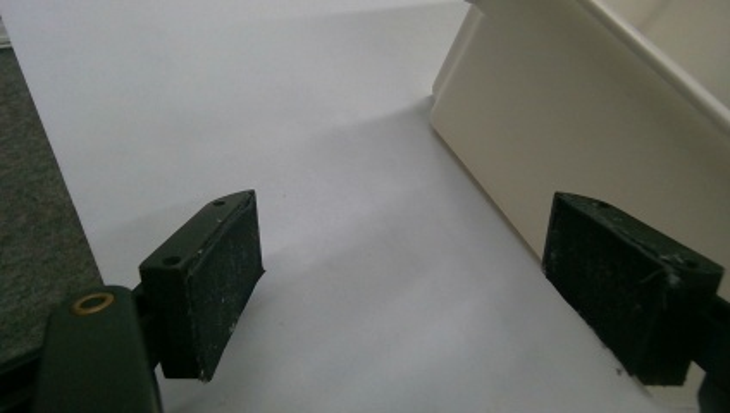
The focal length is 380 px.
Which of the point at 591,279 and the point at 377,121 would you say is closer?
the point at 591,279

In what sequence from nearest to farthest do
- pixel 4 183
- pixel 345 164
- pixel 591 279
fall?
pixel 591 279 → pixel 345 164 → pixel 4 183

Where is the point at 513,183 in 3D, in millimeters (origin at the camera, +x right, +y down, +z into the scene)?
(60, -10, 151)

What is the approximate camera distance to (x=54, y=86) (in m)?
0.132

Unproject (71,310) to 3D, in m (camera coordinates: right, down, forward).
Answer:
(-0.048, 0.017, 0.060)

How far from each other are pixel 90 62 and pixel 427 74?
0.150 metres

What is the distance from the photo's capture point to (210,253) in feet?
0.233

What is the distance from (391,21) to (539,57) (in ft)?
0.381

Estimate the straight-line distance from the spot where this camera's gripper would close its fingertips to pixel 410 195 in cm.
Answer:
4.4

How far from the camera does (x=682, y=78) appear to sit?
0.313 ft

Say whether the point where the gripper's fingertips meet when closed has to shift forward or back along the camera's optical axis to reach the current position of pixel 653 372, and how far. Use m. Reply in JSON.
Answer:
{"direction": "back", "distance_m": 0.044}

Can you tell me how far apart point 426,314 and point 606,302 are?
0.064 m

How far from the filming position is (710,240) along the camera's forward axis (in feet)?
0.349

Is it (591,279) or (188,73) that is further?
(188,73)

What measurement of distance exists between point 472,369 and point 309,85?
13.4cm

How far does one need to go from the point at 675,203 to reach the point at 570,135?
3.6cm

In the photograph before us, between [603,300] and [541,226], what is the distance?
0.247 feet

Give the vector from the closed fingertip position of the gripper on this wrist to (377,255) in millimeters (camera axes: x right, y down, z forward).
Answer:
(-5, 16, 25)

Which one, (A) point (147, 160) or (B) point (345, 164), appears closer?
(A) point (147, 160)

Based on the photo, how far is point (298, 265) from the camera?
126 millimetres

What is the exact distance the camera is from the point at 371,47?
19.6 cm

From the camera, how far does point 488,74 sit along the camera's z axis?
0.141m

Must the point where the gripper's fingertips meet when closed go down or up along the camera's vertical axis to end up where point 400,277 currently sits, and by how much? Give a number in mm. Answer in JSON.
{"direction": "down", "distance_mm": 24}

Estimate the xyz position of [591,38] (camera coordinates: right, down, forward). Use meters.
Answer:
(0.066, -0.049, 0.108)

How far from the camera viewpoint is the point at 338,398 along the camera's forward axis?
0.360 feet

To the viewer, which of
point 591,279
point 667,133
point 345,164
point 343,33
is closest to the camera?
point 591,279

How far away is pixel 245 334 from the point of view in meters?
0.111
